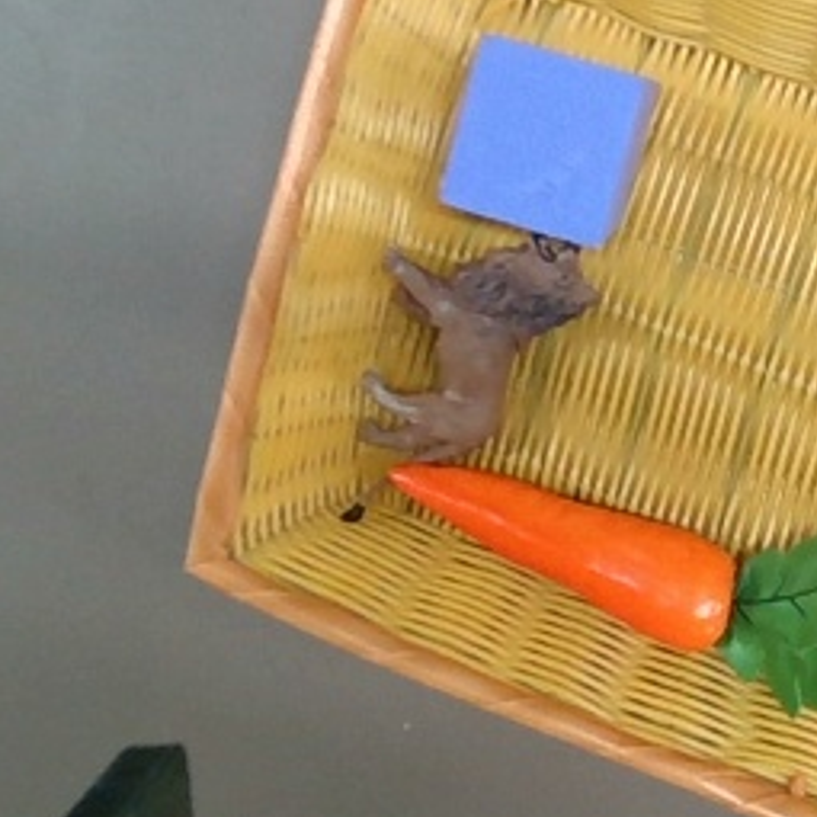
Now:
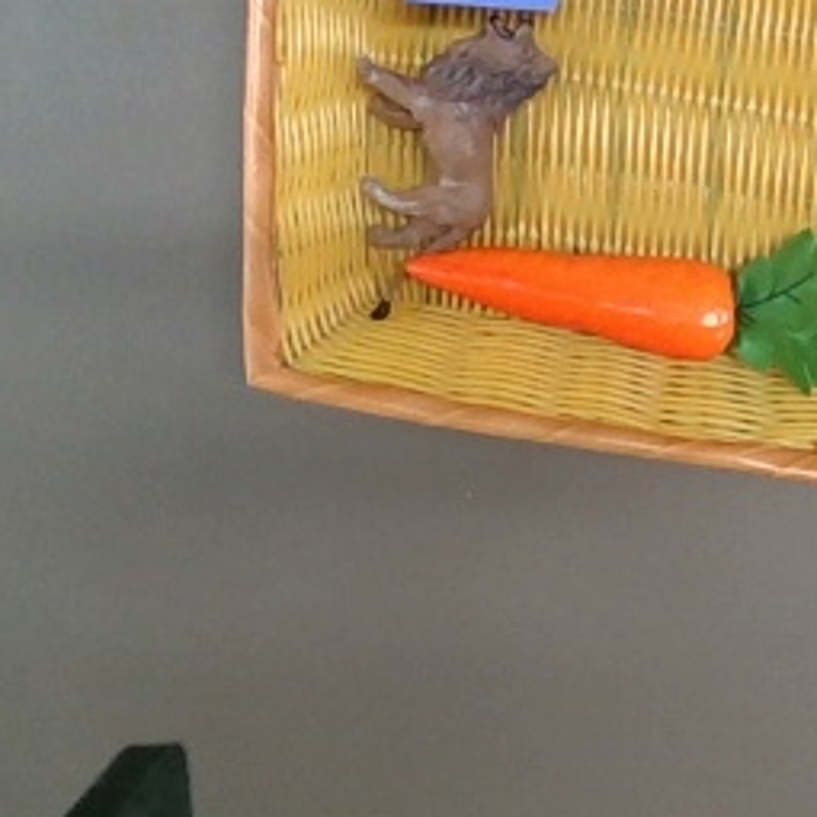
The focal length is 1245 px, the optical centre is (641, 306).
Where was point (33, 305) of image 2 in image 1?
[5, 417]
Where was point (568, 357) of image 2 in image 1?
[541, 610]
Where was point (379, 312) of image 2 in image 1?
[351, 514]
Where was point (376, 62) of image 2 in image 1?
[408, 251]
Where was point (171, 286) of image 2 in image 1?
[148, 431]
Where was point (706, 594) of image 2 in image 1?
out of view
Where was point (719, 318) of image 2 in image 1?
[712, 610]
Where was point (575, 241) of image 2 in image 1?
[578, 483]
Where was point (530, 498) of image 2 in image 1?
[470, 747]
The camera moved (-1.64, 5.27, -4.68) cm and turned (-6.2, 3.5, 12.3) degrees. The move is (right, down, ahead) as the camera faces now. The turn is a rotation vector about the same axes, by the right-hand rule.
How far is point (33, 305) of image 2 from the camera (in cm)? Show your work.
Same point in image 1: (5, 417)
Lens distortion: small
Without the rotation = (5, 417) rotated by (6.2, -3.5, -12.3) degrees = (-62, 429)
Parallax in y = 429 − 305 = 124 px
Pixels from centre = 429 − 306 = 123 px
Depth = (focal length × move down − pixels from centre × move ahead) ÷ parallax = (1245 × 5.27 − 123 × (-4.68)) ÷ 124 = (6561.15 − (-575.64)) ÷ 124 = 7136.79 ÷ 124 = 57.6 cm
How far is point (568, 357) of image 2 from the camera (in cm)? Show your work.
Same point in image 1: (541, 610)
Lens distortion: small
Without the rotation = (541, 610) rotated by (6.2, -3.5, -12.3) degrees = (519, 495)
Parallax in y = 495 − 357 = 138 px
Pixels from centre = 495 − 306 = 189 px
Depth = (focal length × move down − pixels from centre × move ahead) ÷ parallax = (1245 × 5.27 − 189 × (-4.68)) ÷ 138 = (6561.15 − (-884.52)) ÷ 138 = 7445.67 ÷ 138 = 54.0 cm
